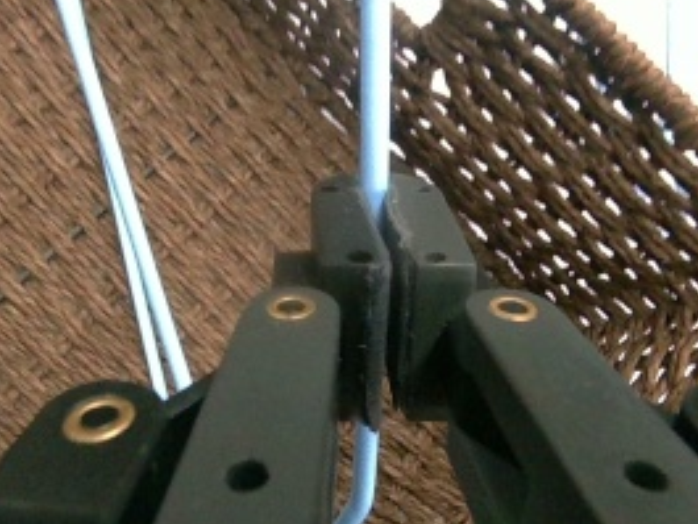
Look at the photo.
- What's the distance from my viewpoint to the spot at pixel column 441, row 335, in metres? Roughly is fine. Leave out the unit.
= 0.09
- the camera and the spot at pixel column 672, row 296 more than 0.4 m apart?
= No
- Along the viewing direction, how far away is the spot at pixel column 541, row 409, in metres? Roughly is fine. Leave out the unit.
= 0.06
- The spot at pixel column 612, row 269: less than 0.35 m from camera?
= Yes
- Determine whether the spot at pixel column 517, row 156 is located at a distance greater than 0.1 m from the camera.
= Yes
